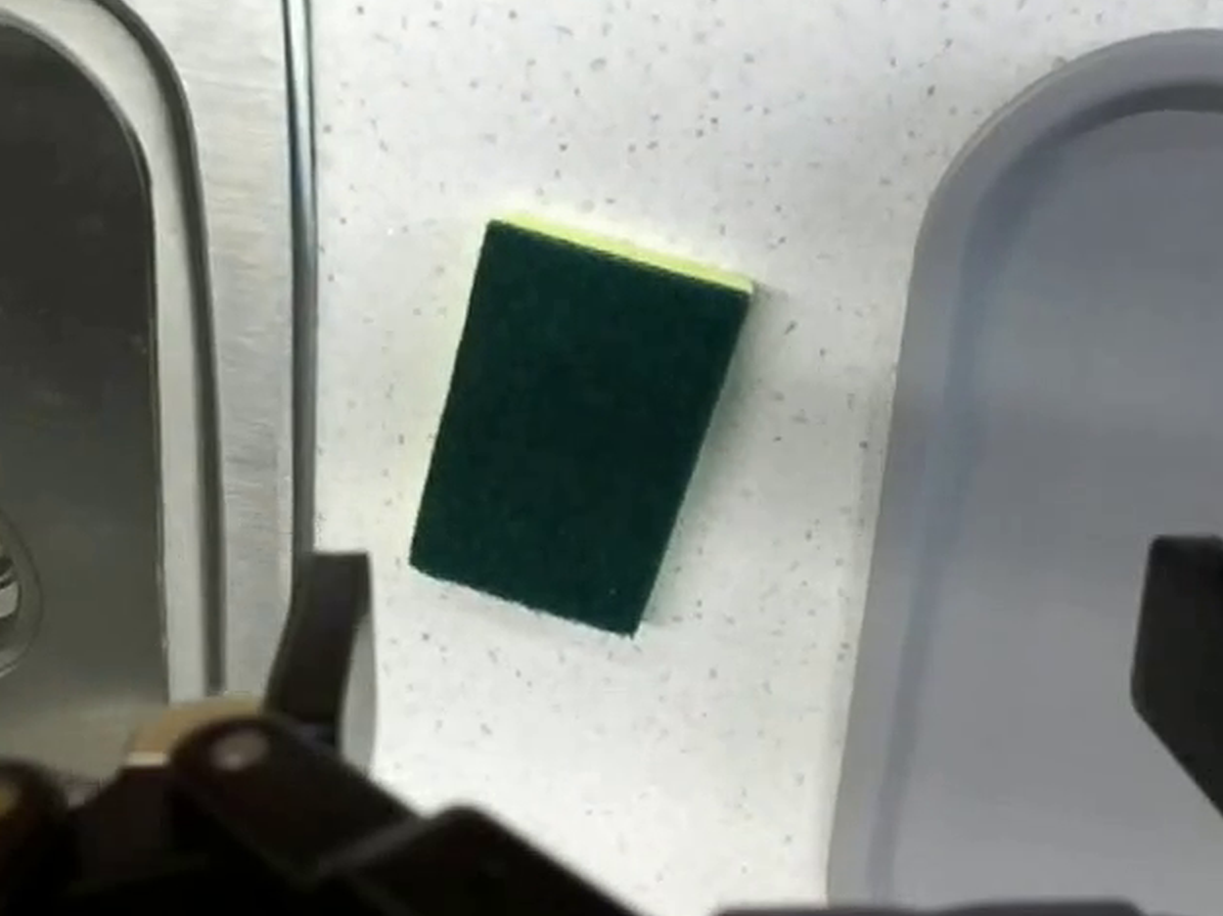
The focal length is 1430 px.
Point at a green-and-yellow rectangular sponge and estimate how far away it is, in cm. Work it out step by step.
Position in the image: (601, 321)
Edge pixels: (450, 385), (695, 461)
Span in the image = √((695 - 450)² + (461 - 385)²) = 257 px
Physical span ≈ 6.9 cm
Distance from the camera = focal length · physical span / span in the image = 1430 · 6.9 / 257 = 38.4 cm
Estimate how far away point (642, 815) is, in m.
0.457
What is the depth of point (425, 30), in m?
0.365
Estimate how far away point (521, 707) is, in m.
0.449
